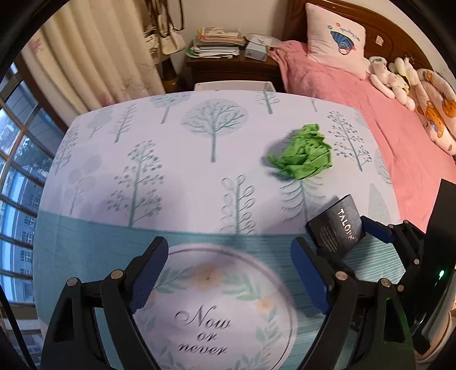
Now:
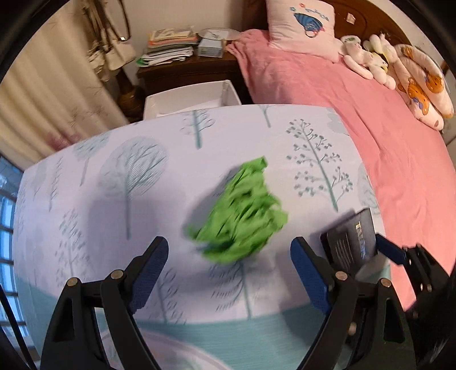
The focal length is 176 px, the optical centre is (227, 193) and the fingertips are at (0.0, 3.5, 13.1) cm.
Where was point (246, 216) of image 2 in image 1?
[314, 145]
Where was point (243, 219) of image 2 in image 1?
[313, 147]
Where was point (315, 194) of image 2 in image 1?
[347, 157]
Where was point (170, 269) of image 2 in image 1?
[250, 186]
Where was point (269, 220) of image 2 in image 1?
[327, 151]
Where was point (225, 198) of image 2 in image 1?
[300, 135]
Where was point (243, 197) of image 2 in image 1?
[311, 136]
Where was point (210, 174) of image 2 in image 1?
[279, 130]
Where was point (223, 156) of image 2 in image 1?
[287, 122]
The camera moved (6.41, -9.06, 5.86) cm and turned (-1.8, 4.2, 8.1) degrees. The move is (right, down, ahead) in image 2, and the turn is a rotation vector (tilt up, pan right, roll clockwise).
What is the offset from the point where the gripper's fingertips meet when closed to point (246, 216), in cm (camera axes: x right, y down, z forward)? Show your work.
Same point in image 1: (314, 145)
Lens distortion: too large to triangulate
Depth ≈ 12.8 cm
Right of the camera = (x - centre x) · depth / focal length = (246 - 227) · 12.8 / 176 = 1.4 cm
Down from the camera = (y - centre y) · depth / focal length = (216 - 193) · 12.8 / 176 = 1.7 cm
From the fingertips = (right, down, depth) - fingertips = (1.4, 1.7, 12.8) - (0.0, 3.5, 13.1) = (1.4, -1.8, -0.3) cm
Between the fingers? no
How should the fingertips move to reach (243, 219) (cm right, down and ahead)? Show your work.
Same point in image 1: (313, 147)
Lens distortion: too large to triangulate
Depth ≈ 12.6 cm
Right of the camera = (x - centre x) · depth / focal length = (243 - 227) · 12.6 / 176 = 1.1 cm
Down from the camera = (y - centre y) · depth / focal length = (219 - 193) · 12.6 / 176 = 1.9 cm
From the fingertips = (right, down, depth) - fingertips = (1.1, 1.9, 12.6) - (0.0, 3.5, 13.1) = (1.1, -1.6, -0.5) cm
Between the fingers? maybe
